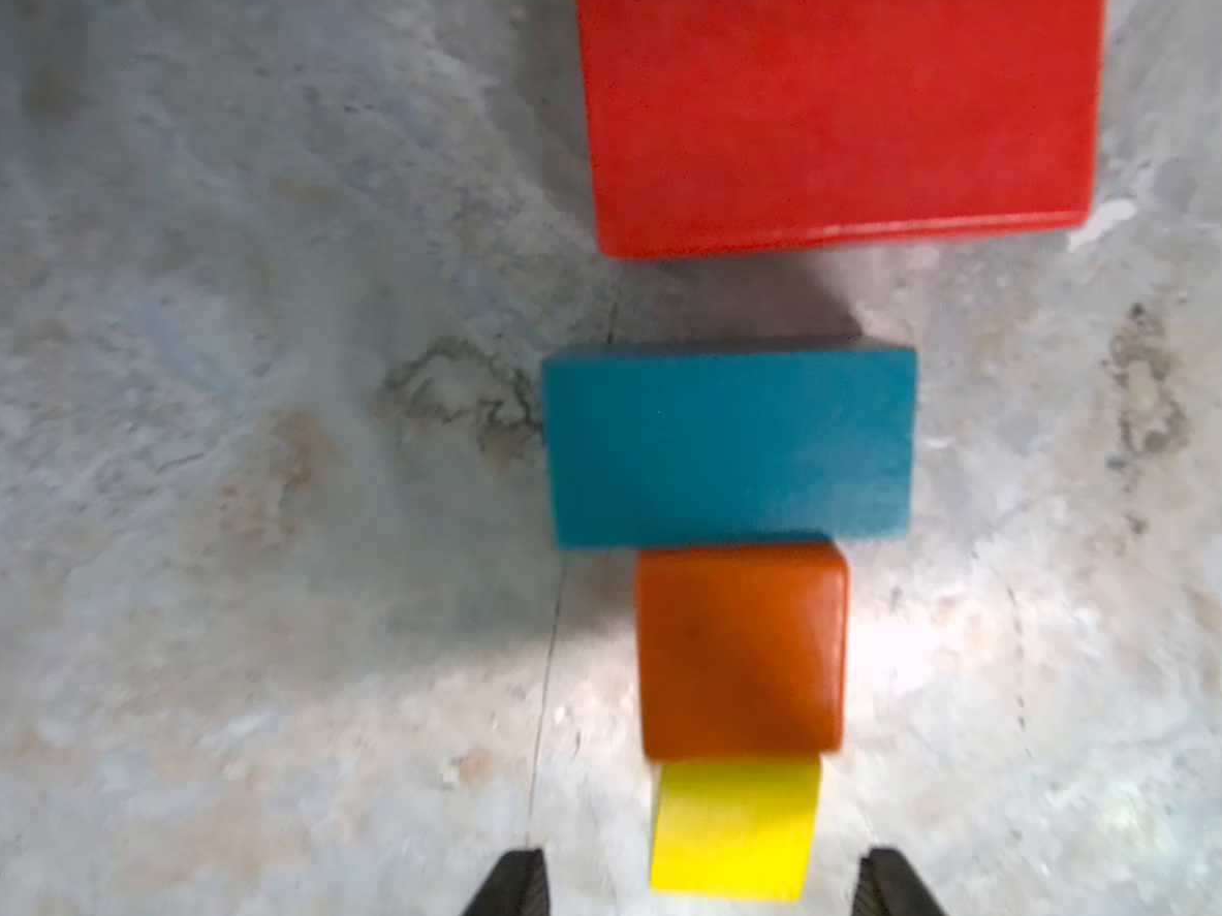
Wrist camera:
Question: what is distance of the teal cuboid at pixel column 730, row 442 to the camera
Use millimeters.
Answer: 94 mm

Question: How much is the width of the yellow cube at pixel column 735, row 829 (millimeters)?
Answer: 25 mm

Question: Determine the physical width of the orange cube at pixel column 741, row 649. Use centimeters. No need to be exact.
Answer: 3 cm

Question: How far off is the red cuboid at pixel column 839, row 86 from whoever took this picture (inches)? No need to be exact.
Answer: 3 in

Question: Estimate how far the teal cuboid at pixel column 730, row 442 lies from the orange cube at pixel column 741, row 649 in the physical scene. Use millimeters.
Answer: 27 mm

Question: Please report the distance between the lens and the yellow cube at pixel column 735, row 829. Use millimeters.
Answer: 107 mm

